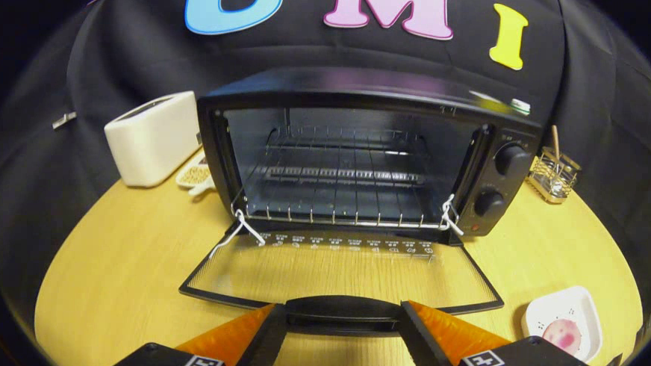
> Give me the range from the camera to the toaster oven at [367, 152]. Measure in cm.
Close to 40.4 cm.
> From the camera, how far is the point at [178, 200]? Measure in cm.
35.8 cm from the camera.
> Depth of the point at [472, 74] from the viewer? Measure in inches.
Around 22.6 in.
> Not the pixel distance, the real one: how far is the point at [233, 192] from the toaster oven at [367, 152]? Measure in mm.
About 236 mm, straight-line.
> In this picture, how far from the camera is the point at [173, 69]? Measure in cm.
Roughly 53.5 cm.
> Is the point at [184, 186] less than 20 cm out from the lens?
no
